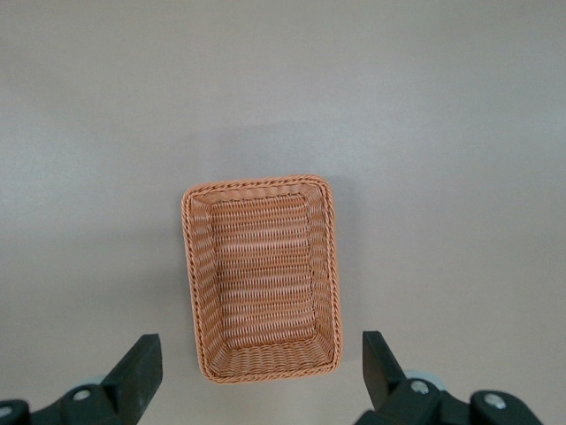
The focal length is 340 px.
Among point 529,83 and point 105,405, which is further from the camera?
point 529,83

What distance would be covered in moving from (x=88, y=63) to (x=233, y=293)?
47.2 cm

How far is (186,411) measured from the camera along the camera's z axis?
2.119 feet

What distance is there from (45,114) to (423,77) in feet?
2.168

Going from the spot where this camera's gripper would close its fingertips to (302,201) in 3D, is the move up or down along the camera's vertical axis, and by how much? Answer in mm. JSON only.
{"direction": "up", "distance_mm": 82}

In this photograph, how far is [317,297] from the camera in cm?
61.8

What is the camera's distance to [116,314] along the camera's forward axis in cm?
62.5

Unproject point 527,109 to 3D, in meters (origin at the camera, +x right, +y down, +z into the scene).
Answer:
(0.434, -0.187, 0.606)

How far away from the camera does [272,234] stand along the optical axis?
614mm

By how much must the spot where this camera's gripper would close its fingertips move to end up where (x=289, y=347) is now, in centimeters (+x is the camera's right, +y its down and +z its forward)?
(1.9, 18.6, 46.3)

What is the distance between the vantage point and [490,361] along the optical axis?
651 mm

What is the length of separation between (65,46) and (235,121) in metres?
0.315

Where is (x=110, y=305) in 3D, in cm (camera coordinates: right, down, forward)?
(-31.9, 16.7, 62.4)

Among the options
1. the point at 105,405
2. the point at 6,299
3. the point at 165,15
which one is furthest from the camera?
the point at 6,299

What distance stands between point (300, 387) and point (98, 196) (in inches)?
20.14

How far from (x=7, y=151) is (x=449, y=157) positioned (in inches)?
30.73

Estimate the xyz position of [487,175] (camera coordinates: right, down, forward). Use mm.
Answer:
(367, -69, 616)

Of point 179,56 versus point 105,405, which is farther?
point 179,56

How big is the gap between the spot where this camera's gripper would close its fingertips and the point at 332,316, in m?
0.441

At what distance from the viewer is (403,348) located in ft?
2.114

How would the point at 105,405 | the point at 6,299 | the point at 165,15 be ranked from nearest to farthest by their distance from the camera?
the point at 105,405 < the point at 165,15 < the point at 6,299

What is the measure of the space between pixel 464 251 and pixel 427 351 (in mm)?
202

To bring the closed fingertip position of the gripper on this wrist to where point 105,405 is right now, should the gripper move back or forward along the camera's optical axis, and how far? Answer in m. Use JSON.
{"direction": "back", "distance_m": 0.066}

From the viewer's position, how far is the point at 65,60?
57.9 cm

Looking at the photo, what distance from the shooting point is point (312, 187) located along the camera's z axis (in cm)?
56.7

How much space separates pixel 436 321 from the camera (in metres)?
0.641

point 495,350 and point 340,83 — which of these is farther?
point 495,350
